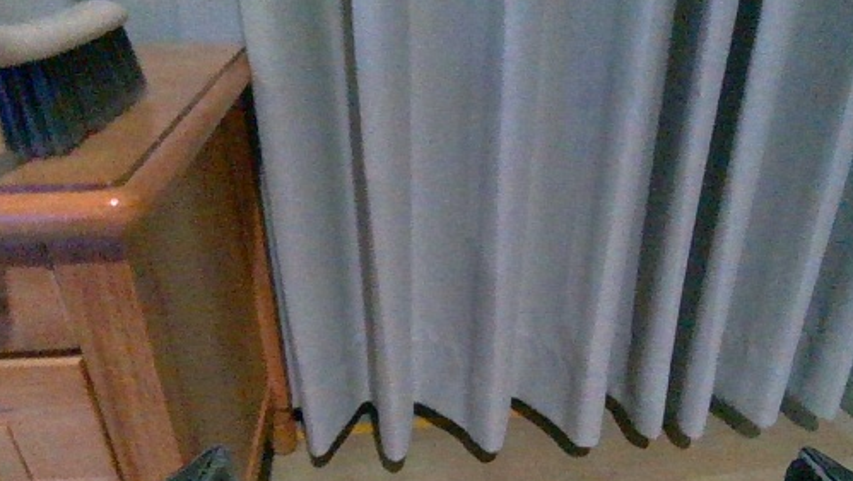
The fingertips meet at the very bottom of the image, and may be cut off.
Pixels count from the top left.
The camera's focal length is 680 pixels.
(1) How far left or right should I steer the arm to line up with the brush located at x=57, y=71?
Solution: left by 25.0 cm
